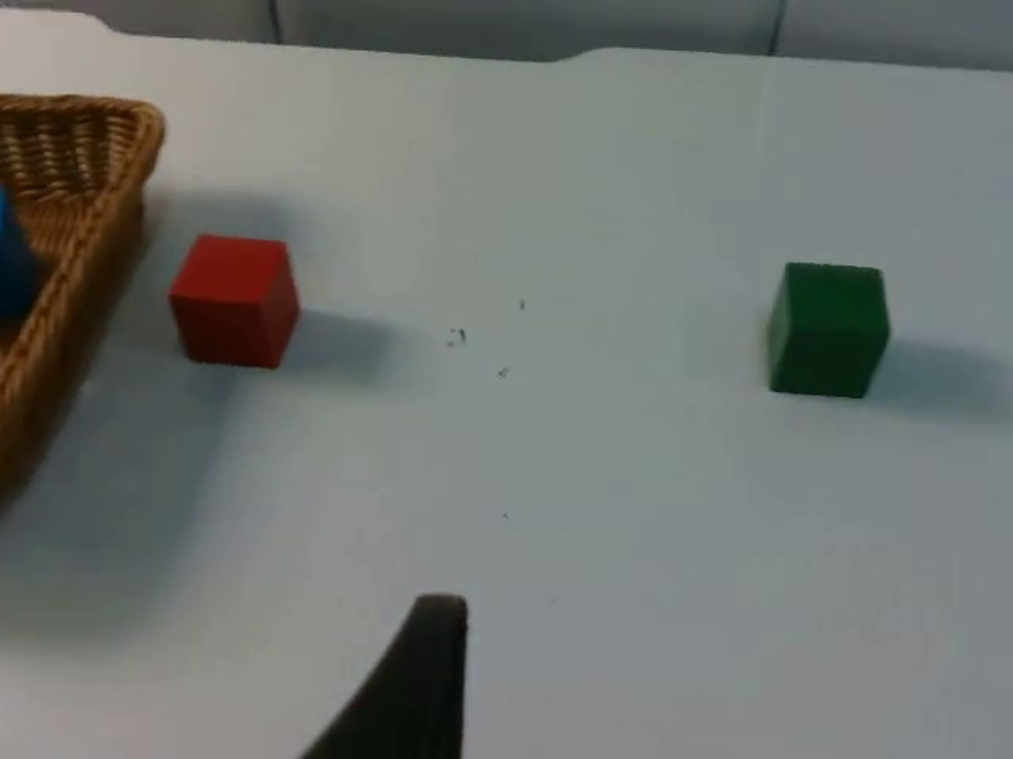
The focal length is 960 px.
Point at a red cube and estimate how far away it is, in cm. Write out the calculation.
Location: (235, 299)
Opposite edges: (169, 295), (298, 306)
Size in the image = sqrt((298 - 169)^2 + (306 - 295)^2) = 129 px
Actual size ≈ 7.3 cm
Distance = focal length * actual size / size in the image = 960 * 7.3 / 129 = 54.3 cm
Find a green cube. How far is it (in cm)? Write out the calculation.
Location: (827, 328)
Opposite edges: (824, 396), (834, 265)
Size in the image = sqrt((834 - 824)^2 + (396 - 265)^2) = 131 px
Actual size ≈ 6.8 cm
Distance = focal length * actual size / size in the image = 960 * 6.8 / 131 = 49.8 cm
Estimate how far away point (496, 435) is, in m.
0.498
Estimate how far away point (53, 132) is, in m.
0.596
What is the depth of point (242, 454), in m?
0.492
